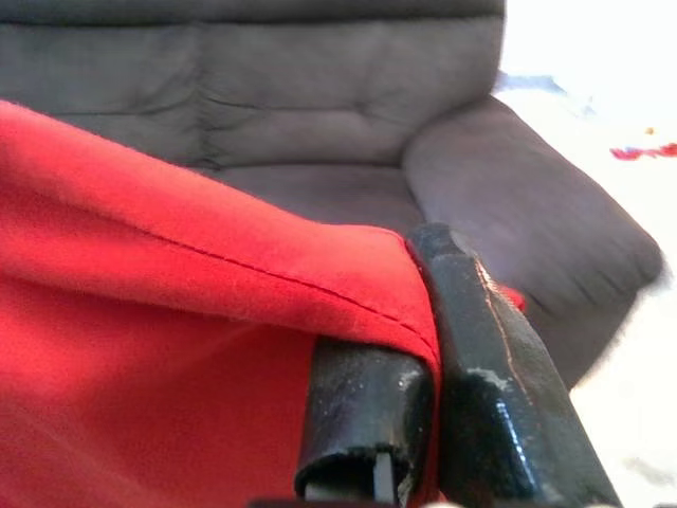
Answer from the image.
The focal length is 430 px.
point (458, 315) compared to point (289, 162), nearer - Point (458, 315).
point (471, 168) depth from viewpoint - 824 millimetres.
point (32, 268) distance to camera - 69 millimetres.
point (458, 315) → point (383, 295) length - 11 millimetres.
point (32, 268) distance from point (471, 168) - 829 millimetres.
